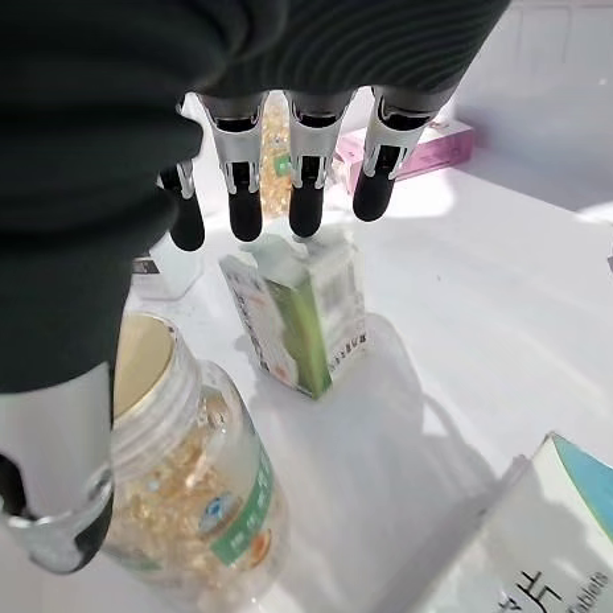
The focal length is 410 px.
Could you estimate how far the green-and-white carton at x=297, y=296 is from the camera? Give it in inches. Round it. 6 in
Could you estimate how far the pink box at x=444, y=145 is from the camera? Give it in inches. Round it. 13 in
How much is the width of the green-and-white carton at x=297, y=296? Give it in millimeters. 57 mm
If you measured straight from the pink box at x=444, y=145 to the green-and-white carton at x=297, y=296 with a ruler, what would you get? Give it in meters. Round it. 0.26 m
